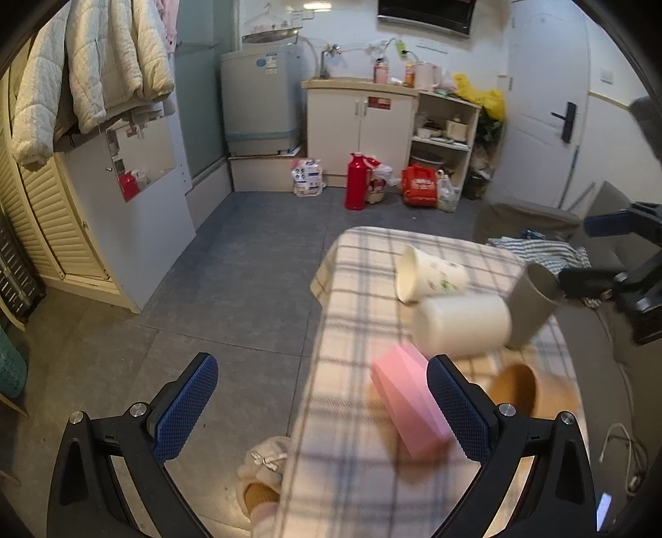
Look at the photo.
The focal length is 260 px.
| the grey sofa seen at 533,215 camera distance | 75.6cm |
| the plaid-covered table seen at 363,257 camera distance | 39.7cm |
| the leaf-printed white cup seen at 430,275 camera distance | 28.9cm |
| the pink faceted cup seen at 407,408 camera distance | 18.4cm |
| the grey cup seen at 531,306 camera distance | 21.8cm |
